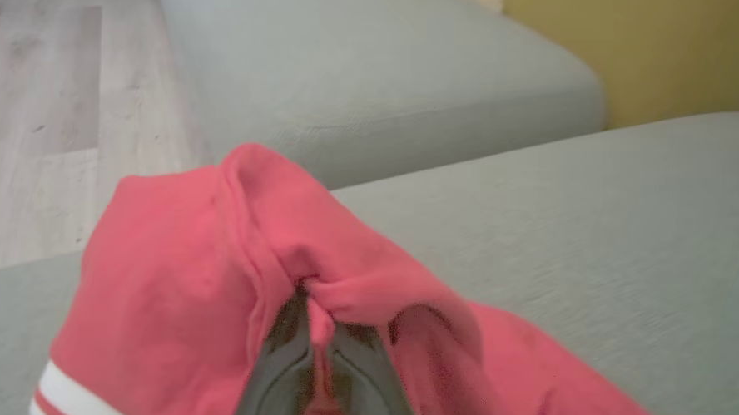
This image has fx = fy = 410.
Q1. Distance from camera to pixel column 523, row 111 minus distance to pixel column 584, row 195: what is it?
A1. It's 25.7 centimetres deeper.

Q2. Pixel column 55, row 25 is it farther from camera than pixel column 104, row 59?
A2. Yes

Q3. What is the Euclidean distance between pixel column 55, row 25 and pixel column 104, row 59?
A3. About 46.3 centimetres, straight-line.

